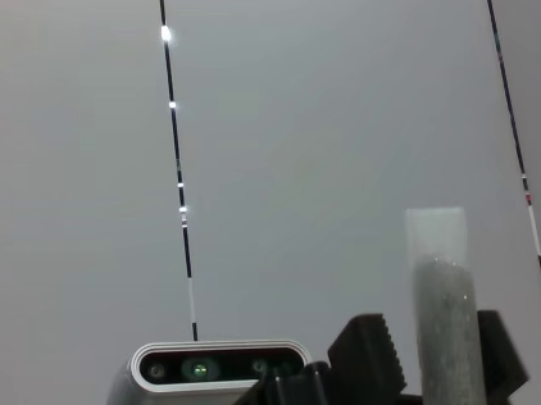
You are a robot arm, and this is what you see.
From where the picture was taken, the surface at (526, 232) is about 35.7 inches away.
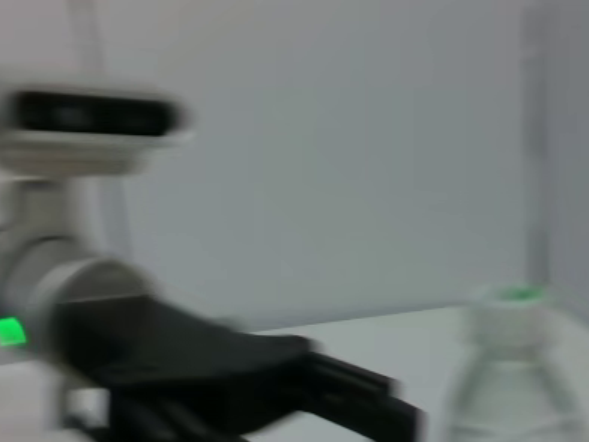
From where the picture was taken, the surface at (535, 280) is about 36.0 inches away.
